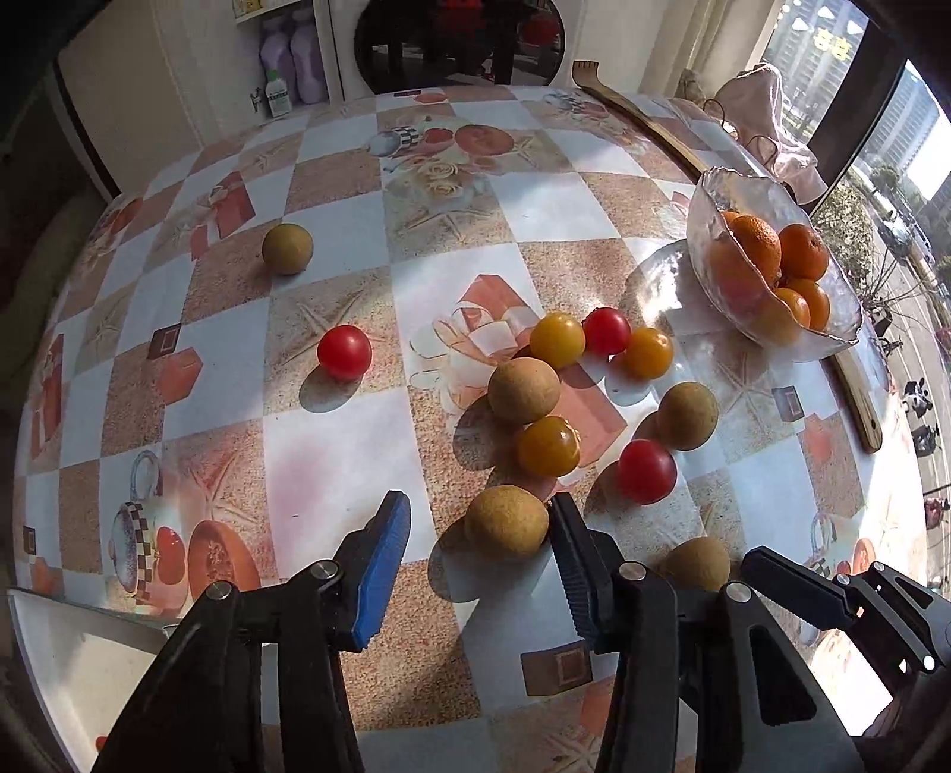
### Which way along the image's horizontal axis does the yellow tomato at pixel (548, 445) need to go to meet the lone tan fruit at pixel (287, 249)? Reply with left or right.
Left.

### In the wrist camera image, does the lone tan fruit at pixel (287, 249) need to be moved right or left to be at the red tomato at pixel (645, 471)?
Right.

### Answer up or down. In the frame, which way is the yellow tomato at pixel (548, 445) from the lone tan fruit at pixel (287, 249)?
Down.

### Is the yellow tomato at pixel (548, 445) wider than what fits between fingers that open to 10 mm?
Yes.

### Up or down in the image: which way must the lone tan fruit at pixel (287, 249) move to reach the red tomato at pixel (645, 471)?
Down.

